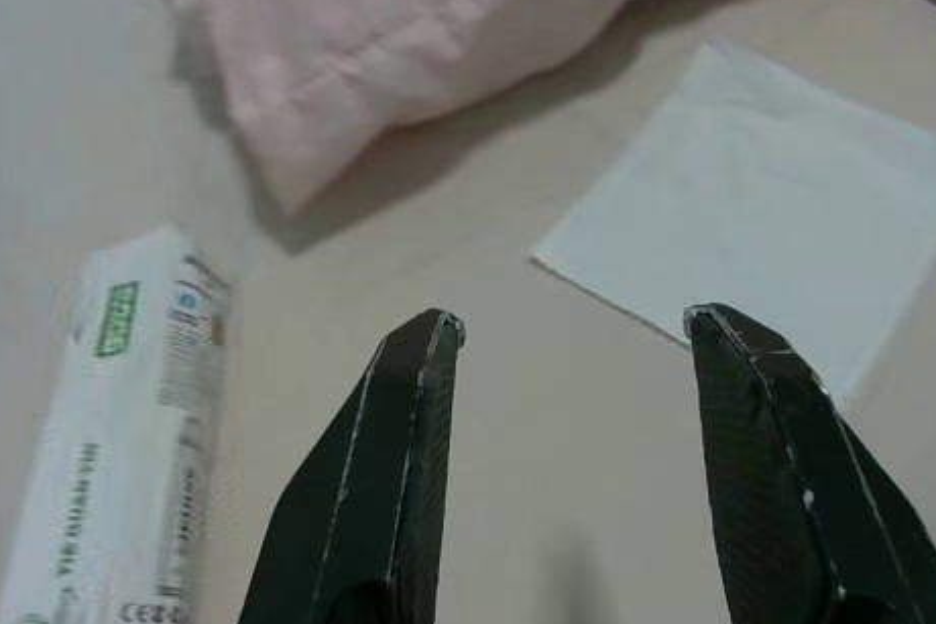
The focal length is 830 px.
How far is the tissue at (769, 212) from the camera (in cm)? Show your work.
Real size ≈ 10.1 cm
Edge pixels: (633, 138), (916, 293)
Apparent size = √((916 - 633)² + (293 - 138)²) = 323 px
Depth = focal length · real size / apparent size = 830 · 10.1 / 323 = 26.0 cm
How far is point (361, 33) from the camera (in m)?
0.235
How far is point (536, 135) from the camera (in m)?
0.291
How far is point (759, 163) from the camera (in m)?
0.274
